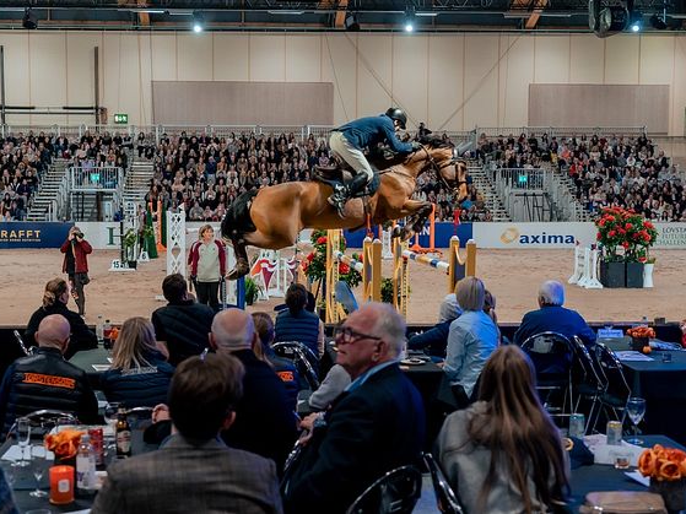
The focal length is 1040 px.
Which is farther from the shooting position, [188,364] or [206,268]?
[206,268]

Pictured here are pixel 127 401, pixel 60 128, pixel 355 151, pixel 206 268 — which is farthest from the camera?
pixel 60 128

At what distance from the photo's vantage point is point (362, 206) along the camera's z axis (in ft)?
34.8

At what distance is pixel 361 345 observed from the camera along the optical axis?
3.66 m

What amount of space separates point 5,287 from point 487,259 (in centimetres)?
1124

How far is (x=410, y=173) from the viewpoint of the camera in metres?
10.7

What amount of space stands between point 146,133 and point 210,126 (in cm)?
216

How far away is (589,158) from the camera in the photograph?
3262cm

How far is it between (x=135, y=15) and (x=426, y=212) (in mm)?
25262

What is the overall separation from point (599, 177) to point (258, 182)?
1050 cm

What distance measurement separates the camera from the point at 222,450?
2.71m

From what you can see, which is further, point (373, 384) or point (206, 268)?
point (206, 268)

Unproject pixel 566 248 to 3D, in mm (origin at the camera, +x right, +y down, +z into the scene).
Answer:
(6066, -233, 28330)

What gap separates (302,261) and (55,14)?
74.5 feet

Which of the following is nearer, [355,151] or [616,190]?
[355,151]

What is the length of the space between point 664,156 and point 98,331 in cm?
2776

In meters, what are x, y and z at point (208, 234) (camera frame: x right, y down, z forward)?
(-1.68, -0.28, 13.00)

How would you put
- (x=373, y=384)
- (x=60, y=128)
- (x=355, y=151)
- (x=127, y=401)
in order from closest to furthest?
(x=373, y=384)
(x=127, y=401)
(x=355, y=151)
(x=60, y=128)

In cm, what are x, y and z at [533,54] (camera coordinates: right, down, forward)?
(630, -671, 3455)

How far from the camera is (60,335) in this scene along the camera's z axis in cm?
534

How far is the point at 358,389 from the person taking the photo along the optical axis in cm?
351

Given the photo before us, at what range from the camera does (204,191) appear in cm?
2861

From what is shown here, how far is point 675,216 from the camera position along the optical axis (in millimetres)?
29950
